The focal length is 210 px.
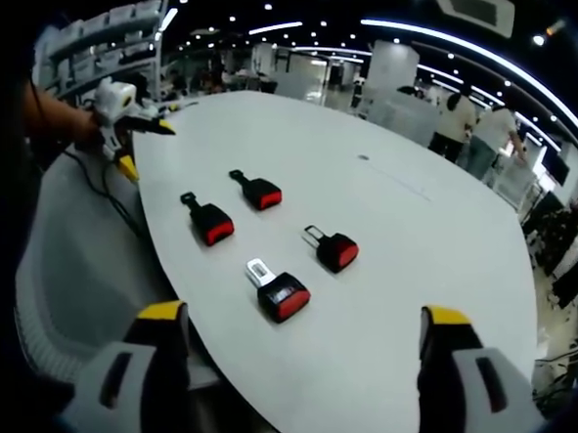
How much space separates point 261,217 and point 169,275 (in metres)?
0.18

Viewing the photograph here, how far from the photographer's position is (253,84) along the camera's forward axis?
12.624 feet

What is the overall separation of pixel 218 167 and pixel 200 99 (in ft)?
4.25

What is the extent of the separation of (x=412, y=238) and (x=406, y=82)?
201.37 inches

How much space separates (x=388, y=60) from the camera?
135.19 inches

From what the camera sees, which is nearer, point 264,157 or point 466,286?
point 466,286

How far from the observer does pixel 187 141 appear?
0.60 meters

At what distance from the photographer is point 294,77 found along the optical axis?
7.193ft

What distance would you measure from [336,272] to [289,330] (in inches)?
4.19

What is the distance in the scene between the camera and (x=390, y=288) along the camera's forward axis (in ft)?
0.84

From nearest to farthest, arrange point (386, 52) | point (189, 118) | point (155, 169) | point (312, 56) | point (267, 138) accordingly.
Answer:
point (155, 169), point (267, 138), point (189, 118), point (386, 52), point (312, 56)

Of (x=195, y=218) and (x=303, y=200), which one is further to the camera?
(x=303, y=200)

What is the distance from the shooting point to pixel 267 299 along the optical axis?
214mm

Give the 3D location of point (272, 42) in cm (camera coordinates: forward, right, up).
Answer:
(426.7, -50.9, 488.6)

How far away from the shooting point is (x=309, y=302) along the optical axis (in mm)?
236

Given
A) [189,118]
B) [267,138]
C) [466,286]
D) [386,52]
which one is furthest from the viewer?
[386,52]

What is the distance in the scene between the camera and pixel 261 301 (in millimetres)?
222

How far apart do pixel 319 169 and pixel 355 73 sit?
561.0 centimetres

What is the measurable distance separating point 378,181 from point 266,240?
35.4cm

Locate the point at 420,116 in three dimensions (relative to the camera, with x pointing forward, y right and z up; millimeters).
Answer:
(1311, 1073, 830)

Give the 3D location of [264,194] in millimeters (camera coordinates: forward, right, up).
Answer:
(350, -42, 37)

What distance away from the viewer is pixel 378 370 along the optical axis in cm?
16.8

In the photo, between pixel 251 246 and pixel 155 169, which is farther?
pixel 155 169
